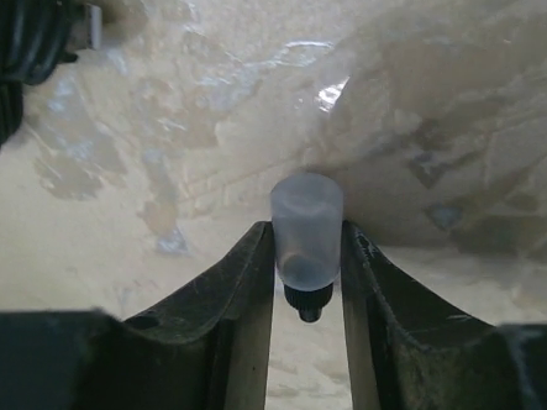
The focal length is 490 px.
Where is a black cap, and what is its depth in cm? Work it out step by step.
Pixel: (310, 303)
Opposite edges: (289, 304), (328, 303)
Apparent size = sqrt((328 - 289)^2 + (304 - 303)^2) = 39 px
Actual size ≈ 1.2 cm
Distance = focal length * actual size / apparent size = 490 * 1.2 / 39 = 15.1 cm
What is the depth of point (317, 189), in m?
0.143
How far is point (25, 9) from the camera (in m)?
0.118
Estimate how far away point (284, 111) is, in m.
0.133
